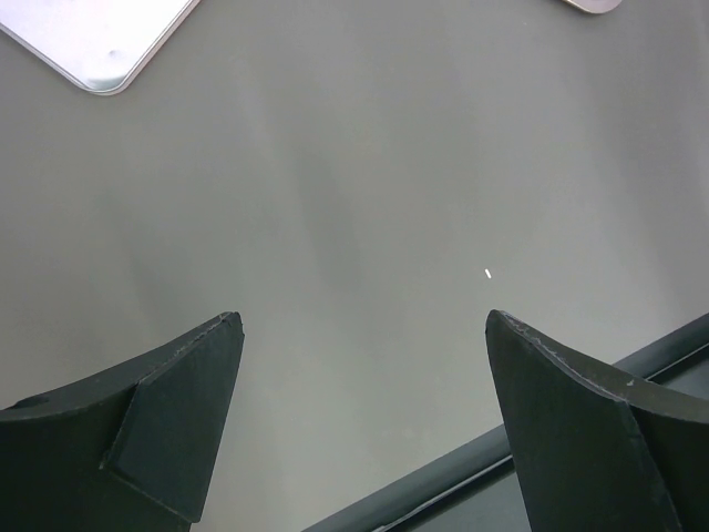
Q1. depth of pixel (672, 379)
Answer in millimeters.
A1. Approximately 396 millimeters.

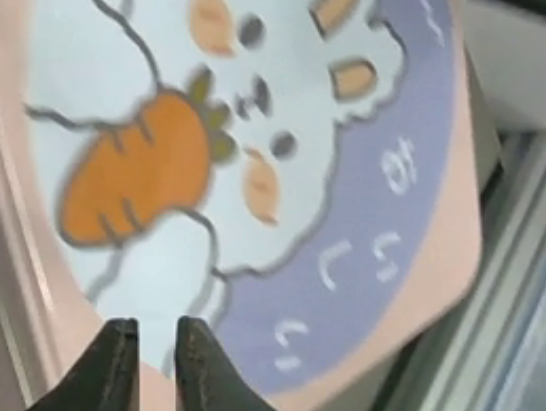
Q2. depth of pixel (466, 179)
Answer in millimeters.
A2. Approximately 300 millimeters.

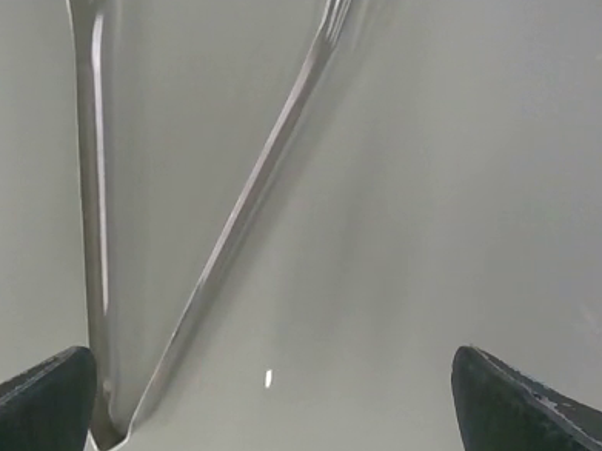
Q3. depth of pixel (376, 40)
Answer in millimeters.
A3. Approximately 287 millimeters.

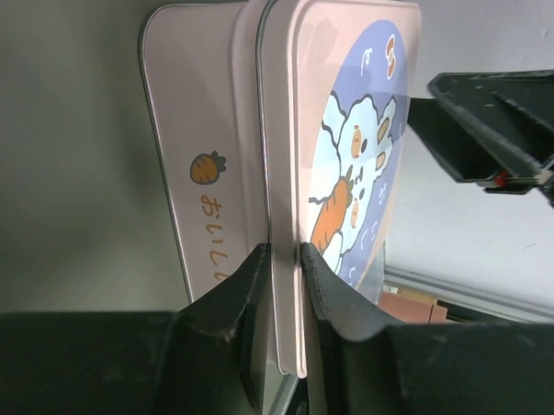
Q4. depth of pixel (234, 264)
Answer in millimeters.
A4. Approximately 165 millimeters.

